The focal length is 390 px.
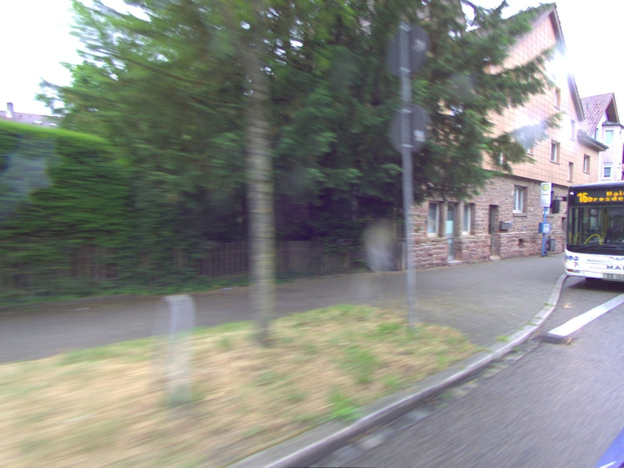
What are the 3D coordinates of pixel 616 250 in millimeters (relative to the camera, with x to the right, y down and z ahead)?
(7771, 397, 9503)

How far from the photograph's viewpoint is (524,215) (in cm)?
1764

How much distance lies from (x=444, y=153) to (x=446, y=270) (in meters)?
5.49

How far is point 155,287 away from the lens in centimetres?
665

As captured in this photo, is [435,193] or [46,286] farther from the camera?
[435,193]

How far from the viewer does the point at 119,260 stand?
6250 millimetres

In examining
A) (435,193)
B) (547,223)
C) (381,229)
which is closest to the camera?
(435,193)

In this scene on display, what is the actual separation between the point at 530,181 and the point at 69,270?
1850 centimetres

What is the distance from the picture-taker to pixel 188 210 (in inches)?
281

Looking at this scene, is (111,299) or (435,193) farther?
(435,193)

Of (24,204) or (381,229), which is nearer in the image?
(24,204)

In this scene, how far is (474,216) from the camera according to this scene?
14510mm

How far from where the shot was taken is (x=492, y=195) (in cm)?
1518

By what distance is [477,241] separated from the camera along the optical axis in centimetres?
1435

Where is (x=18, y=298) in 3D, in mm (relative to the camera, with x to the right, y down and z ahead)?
(-4003, 850, 5520)

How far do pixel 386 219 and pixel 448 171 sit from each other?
3429 millimetres

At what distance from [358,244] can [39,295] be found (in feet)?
21.3

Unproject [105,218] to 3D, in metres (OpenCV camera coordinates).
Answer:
(-3.12, -0.22, 6.04)

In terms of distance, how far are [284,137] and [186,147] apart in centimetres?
230

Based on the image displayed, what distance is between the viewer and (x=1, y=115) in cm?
551

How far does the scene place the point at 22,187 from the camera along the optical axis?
5389mm

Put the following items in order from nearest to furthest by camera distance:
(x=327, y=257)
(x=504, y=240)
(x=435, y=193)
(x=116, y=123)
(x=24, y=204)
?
(x=24, y=204)
(x=116, y=123)
(x=435, y=193)
(x=327, y=257)
(x=504, y=240)

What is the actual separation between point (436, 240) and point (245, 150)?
310 inches
